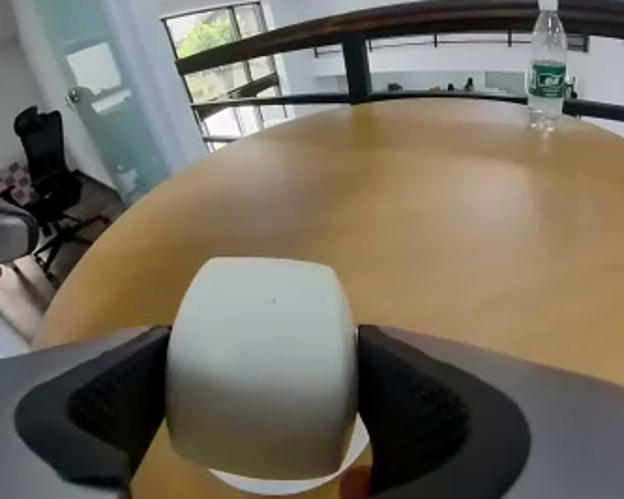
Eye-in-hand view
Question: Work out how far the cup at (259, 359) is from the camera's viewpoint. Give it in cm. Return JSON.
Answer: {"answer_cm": 7.3}

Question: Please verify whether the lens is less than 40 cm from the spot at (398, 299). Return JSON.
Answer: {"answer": true}

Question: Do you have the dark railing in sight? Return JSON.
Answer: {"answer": true}

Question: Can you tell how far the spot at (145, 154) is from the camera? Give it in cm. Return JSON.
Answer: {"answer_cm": 109.8}

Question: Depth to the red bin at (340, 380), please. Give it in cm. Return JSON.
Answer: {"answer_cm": null}

